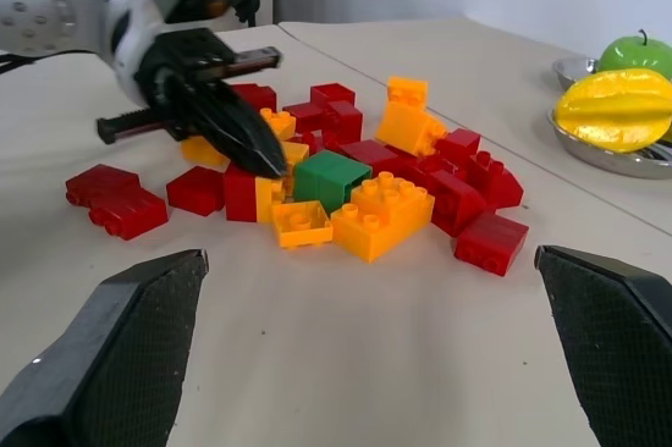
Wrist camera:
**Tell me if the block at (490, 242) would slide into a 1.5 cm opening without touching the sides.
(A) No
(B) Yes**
(A) No

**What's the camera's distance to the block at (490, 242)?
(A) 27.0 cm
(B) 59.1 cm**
(A) 27.0 cm

